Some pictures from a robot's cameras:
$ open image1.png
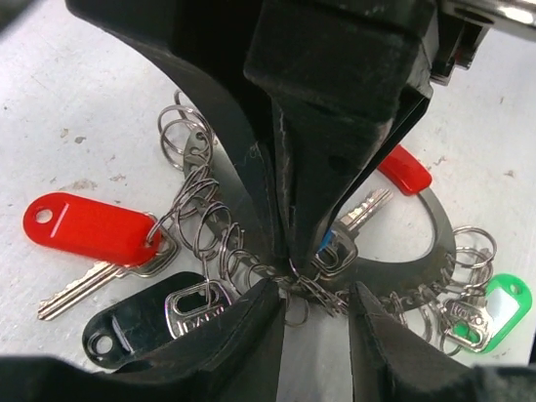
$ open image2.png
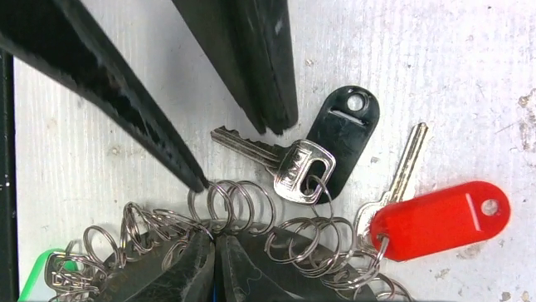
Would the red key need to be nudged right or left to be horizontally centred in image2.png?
left
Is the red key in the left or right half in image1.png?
left
